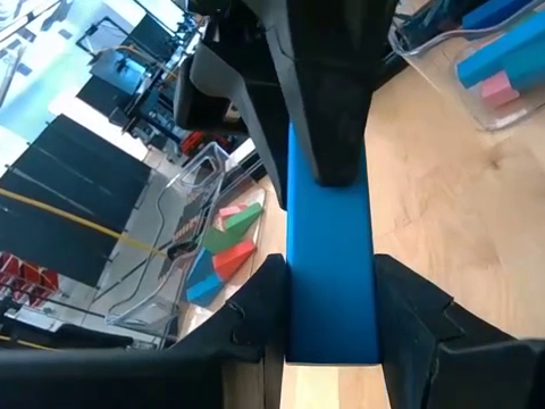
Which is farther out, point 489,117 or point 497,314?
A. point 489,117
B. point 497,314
A.
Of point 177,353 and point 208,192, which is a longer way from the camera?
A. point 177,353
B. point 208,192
B.
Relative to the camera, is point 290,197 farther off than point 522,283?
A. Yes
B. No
B.
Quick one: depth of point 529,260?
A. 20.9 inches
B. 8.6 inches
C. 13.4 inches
B.
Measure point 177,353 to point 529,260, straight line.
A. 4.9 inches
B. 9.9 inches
B.
